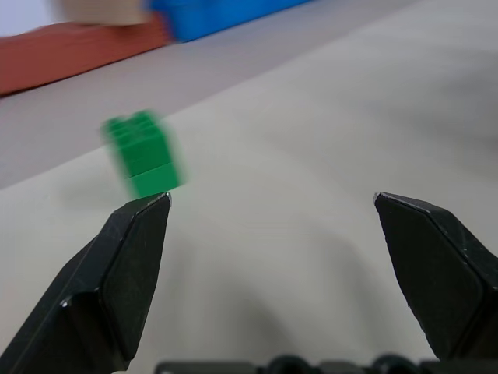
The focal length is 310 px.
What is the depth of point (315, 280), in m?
0.125
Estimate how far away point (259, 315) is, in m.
0.119
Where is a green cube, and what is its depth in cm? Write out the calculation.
Position in the image: (145, 153)
Edges: (119, 161), (169, 144)
Apparent size = sqrt((169 - 119)**2 + (161 - 144)**2) = 53 px
Real size ~ 2.9 cm
Distance from the camera = focal length * real size / apparent size = 310 * 2.9 / 53 = 17.0 cm
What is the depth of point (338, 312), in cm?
11.2
